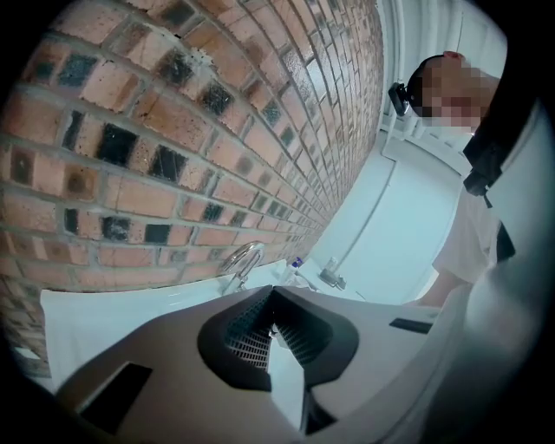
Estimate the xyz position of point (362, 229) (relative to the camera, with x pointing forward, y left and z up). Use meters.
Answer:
(1.404, -1.039, -0.109)

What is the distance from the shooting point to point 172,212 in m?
0.193

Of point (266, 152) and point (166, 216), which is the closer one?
point (166, 216)

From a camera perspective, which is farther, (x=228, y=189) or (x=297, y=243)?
(x=297, y=243)

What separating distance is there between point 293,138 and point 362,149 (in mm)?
1035

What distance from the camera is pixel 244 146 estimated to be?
230 millimetres

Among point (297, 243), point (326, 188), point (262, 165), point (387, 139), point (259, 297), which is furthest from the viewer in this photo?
point (387, 139)

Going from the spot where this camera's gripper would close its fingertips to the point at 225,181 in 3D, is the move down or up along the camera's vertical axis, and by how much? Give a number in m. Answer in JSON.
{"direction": "up", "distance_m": 0.131}

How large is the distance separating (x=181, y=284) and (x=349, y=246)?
1.633m

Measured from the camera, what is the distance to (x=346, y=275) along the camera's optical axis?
1421 millimetres

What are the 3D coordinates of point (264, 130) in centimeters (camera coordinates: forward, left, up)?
(23.7, 2.4, 18.5)

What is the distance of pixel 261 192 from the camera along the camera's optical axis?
0.342 metres

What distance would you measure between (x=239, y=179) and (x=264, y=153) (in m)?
0.083

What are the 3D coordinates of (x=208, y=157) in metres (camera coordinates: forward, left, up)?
(0.191, 0.114, 0.105)

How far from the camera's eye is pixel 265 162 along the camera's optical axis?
0.292 m

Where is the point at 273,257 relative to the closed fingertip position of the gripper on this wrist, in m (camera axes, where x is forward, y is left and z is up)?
(0.606, 0.026, -0.154)

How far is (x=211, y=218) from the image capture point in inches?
10.48

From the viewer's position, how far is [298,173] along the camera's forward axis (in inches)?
16.71

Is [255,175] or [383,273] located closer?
[255,175]

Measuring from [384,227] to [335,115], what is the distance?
1.497 meters

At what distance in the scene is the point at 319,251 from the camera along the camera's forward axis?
158.9cm

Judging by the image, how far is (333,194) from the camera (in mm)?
946

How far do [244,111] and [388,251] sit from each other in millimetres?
1840

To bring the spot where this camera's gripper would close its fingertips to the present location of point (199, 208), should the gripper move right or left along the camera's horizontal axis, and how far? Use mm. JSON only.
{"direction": "left", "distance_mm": 159}

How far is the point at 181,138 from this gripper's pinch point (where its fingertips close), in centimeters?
22.6

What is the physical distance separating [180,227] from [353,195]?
1743 mm

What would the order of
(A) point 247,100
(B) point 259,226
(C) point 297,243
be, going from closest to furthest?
(A) point 247,100 → (B) point 259,226 → (C) point 297,243
